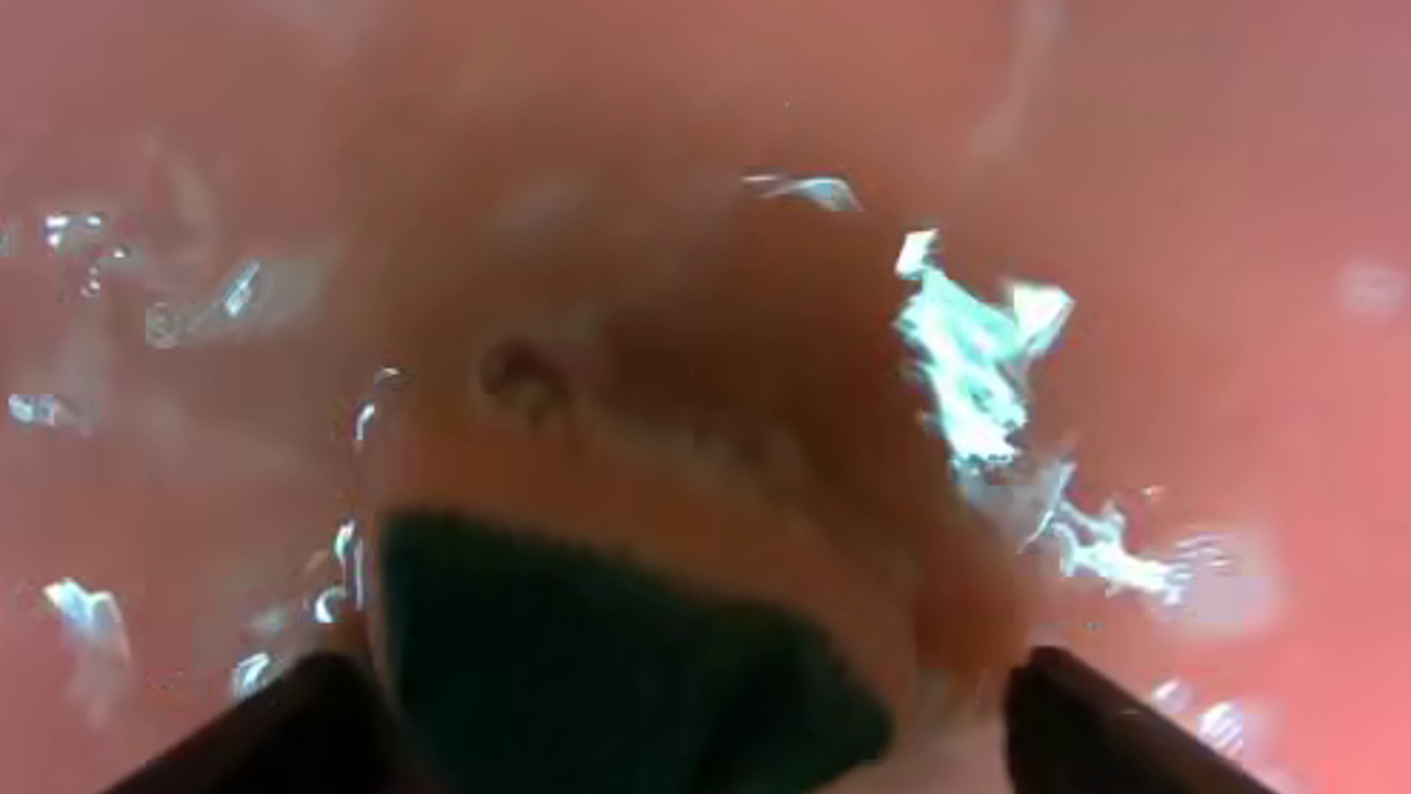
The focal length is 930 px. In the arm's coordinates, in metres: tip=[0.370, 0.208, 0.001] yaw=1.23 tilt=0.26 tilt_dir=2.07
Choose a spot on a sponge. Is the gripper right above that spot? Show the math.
Sponge: at (624, 706)
Spot straight below the gripper: (688, 691)
Error right in the image ≈ -0.008 m
Error up in the image ≈ 0.007 m
Image right, in the arm's axes = (cos(yaw), sin(yaw)) = (cos(1.23), sin(1.23)) = (0.334, 0.942)
Image up, in the arm's axes = (-sin(yaw), cos(yaw)) = (-0.942, 0.334)
Move = error right × image right + error up × image up = -0.008 × (0.334, 0.942) + 0.007 × (-0.942, 0.334) = (-0.009, -0.005) m
Goal = tip + move = (0.370, 0.208) + (-0.009, -0.005) = (0.361, 0.203) m
Distance to move = √((-0.009)² + (-0.005)²) = 0.010 m
Lined up (within 0.02 m)? 0.010 < 0.02, so yes
